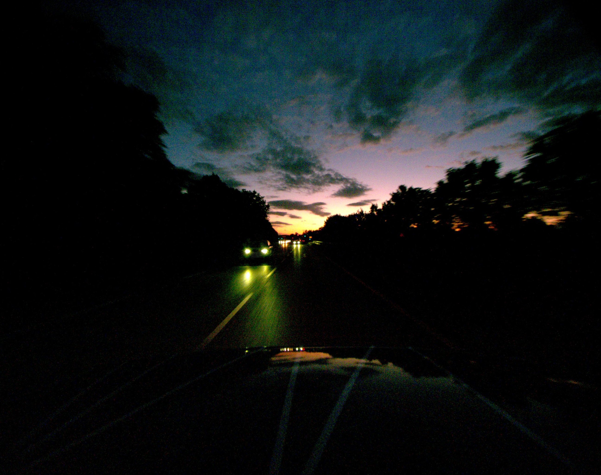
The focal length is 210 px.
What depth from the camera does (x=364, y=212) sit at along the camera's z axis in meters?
64.5

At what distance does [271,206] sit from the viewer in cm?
6507

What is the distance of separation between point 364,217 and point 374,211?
10.4 metres

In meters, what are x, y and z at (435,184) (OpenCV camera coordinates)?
(15.94, -6.65, 25.19)

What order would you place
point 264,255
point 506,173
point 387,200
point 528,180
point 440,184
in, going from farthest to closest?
point 387,200 > point 440,184 > point 506,173 > point 528,180 > point 264,255

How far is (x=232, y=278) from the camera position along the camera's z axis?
31.6 feet

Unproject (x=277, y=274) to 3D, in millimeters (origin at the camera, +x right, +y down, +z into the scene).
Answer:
(-1201, 1709, 10464)

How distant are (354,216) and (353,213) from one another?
2.28 metres

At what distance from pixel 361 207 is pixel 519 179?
48.5 meters

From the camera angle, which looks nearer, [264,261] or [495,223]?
[264,261]

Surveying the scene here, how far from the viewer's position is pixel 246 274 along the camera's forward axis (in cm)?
1064

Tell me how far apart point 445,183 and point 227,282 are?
25.3 meters

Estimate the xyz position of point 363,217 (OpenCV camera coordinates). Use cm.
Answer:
(1837, -656, 6309)

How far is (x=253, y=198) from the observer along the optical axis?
62539mm

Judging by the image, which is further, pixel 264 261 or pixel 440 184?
pixel 440 184

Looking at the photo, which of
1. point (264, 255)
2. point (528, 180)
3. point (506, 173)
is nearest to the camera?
point (264, 255)

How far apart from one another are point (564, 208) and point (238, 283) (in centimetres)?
2619

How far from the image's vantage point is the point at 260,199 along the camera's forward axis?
62.5 metres

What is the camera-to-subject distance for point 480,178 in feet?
69.9

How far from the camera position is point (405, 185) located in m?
35.3

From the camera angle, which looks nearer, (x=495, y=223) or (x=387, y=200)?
(x=495, y=223)

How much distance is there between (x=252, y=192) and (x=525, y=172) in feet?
197

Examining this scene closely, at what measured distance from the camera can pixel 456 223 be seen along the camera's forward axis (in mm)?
23392
